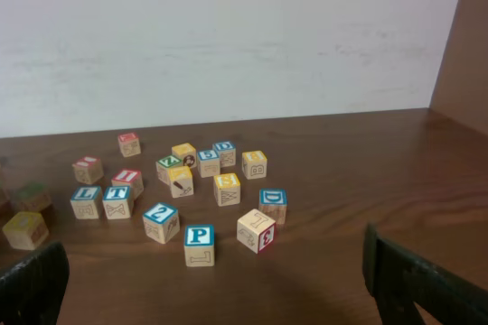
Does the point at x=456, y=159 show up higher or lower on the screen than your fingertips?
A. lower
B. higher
B
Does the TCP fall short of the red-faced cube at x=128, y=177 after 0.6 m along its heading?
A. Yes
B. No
B
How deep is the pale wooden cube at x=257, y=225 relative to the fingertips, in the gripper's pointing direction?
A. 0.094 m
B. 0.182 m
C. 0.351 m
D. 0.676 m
B
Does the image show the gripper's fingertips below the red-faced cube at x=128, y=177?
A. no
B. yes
B
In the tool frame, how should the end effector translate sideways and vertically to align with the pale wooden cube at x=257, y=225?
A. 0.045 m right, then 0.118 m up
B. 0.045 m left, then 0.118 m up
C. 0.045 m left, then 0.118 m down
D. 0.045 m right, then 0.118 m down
D
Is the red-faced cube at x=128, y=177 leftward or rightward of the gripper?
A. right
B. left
B
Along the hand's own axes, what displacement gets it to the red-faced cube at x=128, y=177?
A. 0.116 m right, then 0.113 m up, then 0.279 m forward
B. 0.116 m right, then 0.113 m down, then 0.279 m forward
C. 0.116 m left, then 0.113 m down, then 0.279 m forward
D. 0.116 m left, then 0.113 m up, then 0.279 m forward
C
